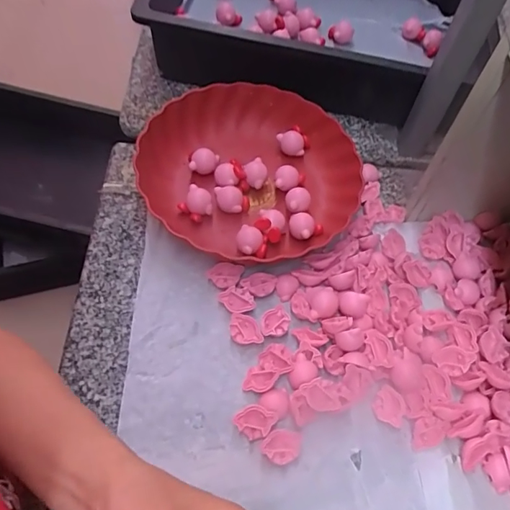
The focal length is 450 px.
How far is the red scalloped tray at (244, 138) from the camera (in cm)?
51.8
